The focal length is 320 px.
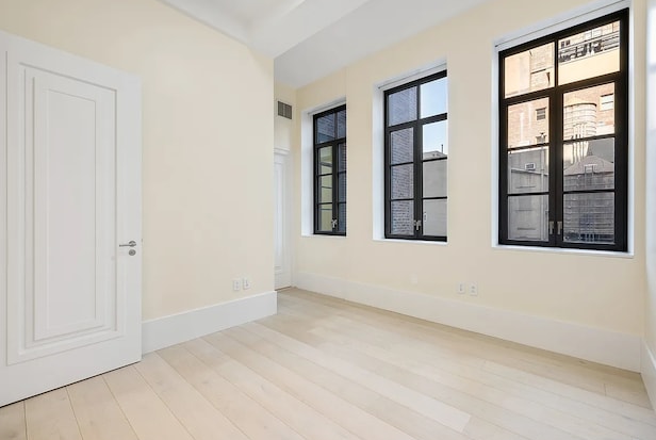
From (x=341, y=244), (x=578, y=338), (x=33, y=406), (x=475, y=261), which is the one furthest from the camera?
(x=341, y=244)

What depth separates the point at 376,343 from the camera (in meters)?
2.86

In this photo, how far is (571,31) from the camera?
2.77m

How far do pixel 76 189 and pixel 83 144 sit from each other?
0.32 metres

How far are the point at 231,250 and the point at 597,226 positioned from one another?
3.36 metres

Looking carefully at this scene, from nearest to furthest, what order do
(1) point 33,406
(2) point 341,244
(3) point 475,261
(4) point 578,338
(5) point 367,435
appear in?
1. (5) point 367,435
2. (1) point 33,406
3. (4) point 578,338
4. (3) point 475,261
5. (2) point 341,244

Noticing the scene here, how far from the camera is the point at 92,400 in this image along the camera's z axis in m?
2.02

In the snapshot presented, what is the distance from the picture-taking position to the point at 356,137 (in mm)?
4288

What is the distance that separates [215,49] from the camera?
10.6 feet

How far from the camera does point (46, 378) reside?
212 cm

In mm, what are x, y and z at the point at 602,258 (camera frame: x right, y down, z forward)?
(2142, 300, 2470)

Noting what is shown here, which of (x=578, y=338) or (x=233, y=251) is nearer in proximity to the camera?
(x=578, y=338)

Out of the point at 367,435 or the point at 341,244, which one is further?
the point at 341,244

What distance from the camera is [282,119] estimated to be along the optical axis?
5.03 metres

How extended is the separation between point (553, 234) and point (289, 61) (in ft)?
12.1

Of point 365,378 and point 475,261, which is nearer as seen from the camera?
point 365,378

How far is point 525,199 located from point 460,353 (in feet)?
5.12

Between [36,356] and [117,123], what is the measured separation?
1677 mm

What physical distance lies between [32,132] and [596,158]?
4192 mm

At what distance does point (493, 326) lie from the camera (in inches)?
119

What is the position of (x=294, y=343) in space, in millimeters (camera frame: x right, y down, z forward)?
(-298, 1107, 2873)

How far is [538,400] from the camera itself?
196cm

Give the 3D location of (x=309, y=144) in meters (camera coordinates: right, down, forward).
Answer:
(-0.30, -1.24, 5.27)
